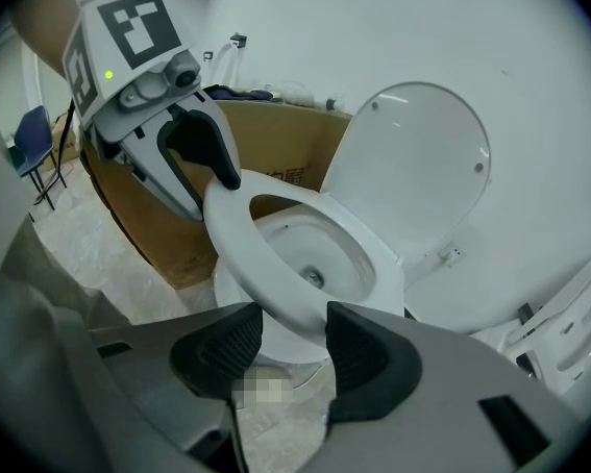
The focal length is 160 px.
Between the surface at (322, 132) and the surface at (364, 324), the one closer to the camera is the surface at (364, 324).
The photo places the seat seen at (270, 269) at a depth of 116 mm.
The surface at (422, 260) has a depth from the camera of 333 mm.
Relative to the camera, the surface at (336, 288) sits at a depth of 494 mm.
